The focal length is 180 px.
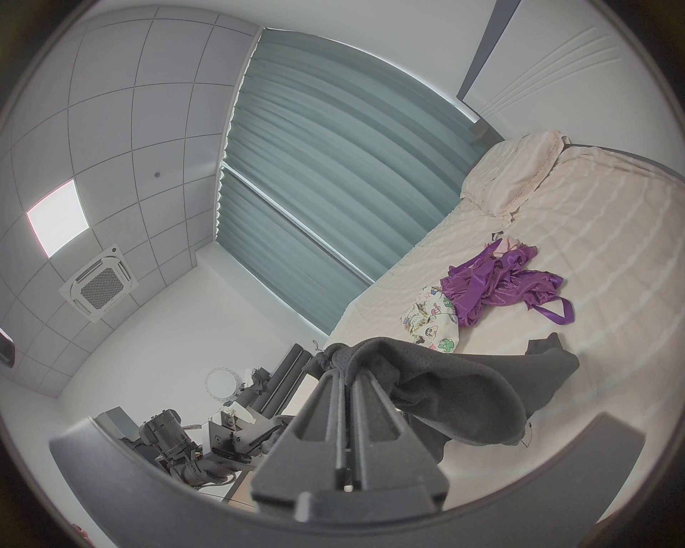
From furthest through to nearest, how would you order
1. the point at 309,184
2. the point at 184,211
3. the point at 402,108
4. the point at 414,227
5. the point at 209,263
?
1. the point at 209,263
2. the point at 184,211
3. the point at 309,184
4. the point at 414,227
5. the point at 402,108

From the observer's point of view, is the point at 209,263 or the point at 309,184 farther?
the point at 209,263

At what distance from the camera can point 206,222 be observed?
102.59 inches

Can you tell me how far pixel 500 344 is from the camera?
0.301 metres

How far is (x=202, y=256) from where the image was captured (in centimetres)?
282.2

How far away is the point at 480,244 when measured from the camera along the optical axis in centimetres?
58.1

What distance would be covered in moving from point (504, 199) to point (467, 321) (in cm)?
47.1

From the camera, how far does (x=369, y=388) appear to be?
0.068m

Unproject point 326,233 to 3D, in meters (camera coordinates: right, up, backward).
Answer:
(-0.172, 0.462, -2.058)

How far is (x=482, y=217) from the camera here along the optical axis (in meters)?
0.649

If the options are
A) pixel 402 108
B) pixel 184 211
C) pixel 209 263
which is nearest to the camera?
pixel 402 108

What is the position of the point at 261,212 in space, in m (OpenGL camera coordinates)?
(-1.069, 0.817, -2.270)

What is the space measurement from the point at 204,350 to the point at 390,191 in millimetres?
3346

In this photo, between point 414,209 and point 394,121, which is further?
point 414,209

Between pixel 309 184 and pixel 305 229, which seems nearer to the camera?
pixel 309 184

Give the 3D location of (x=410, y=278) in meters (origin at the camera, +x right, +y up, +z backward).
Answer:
(0.395, -0.021, -1.035)

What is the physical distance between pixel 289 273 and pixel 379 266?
4.528ft

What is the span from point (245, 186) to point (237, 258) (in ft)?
4.765

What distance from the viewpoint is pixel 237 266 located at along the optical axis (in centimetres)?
307.9

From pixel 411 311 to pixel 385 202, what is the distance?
4.238ft

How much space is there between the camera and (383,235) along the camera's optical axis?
180.2 centimetres

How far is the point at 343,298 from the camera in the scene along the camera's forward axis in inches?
99.83

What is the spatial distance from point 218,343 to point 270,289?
1.266 m
